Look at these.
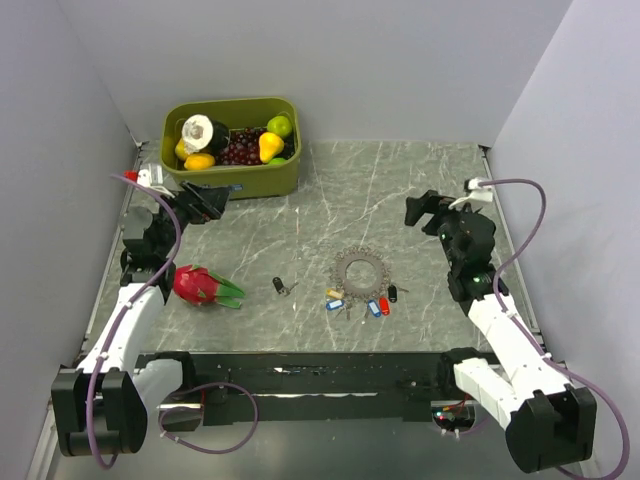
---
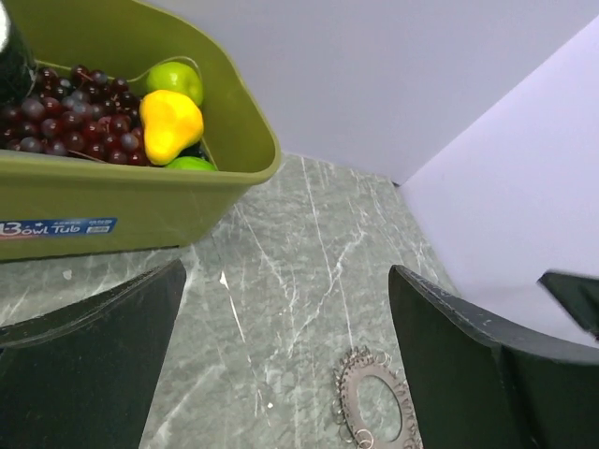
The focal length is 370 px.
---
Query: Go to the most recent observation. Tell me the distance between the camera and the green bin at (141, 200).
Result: About 0.325 m
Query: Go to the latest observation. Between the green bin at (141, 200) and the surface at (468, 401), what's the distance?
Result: About 0.309 m
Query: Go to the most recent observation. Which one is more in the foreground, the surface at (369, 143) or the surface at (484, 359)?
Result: The surface at (484, 359)
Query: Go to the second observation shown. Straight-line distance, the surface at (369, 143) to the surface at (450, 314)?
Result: About 0.783 m
